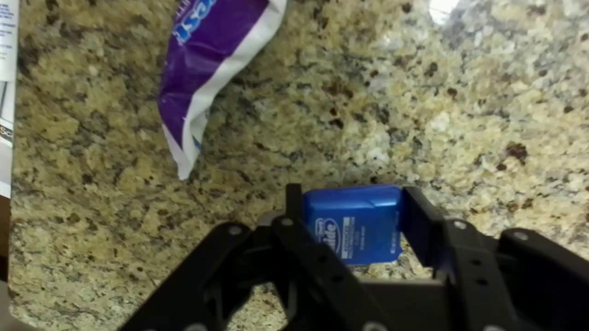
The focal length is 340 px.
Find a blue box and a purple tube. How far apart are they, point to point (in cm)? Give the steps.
Blue box: pixel (357, 239), depth ≈ 15.7 cm
Purple tube: pixel (209, 64), depth ≈ 14.7 cm
Gap across the image ≈ 10.3 cm
Depth gap = 15.7 - 14.7 = 1.0 cm
Straight-line distance = √(gap across the image² + depth gap²) = √(10.3² + 1.0²) = 10.3 cm
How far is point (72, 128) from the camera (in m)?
0.20
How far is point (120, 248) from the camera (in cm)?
23.5
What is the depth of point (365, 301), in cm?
7.7
